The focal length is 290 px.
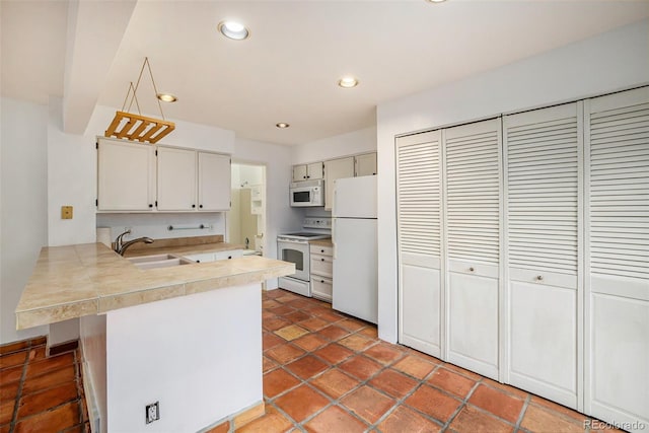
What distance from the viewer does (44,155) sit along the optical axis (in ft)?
9.59

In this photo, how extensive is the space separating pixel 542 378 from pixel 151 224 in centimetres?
407

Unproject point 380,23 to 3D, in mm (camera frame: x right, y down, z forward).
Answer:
(320, -1095, 1665)

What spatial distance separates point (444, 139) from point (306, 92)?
127cm

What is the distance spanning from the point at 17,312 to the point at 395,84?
103 inches

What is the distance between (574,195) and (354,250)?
6.71 feet

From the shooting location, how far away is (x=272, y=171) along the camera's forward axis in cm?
471

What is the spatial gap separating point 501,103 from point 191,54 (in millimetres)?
2217

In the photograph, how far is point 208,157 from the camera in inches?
146

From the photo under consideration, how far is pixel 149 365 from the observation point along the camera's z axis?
1.41 m

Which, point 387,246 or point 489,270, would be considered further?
point 387,246

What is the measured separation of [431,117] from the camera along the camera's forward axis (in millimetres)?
2521

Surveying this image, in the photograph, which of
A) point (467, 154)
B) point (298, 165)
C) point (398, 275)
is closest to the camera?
point (467, 154)

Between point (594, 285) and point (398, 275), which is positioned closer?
point (594, 285)

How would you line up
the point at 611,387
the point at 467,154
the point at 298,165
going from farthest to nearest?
1. the point at 298,165
2. the point at 467,154
3. the point at 611,387

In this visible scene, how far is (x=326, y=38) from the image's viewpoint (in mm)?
1801

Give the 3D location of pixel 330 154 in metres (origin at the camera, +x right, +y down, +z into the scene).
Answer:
(0.08, -0.92, 4.34)

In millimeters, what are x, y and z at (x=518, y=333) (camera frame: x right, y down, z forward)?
(1396, 839, 2107)

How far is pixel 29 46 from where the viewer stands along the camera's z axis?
6.29 feet

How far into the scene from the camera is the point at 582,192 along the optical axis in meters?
1.85

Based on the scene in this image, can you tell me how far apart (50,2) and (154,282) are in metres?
1.61

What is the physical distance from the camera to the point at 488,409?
6.25 ft

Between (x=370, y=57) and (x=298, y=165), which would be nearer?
(x=370, y=57)
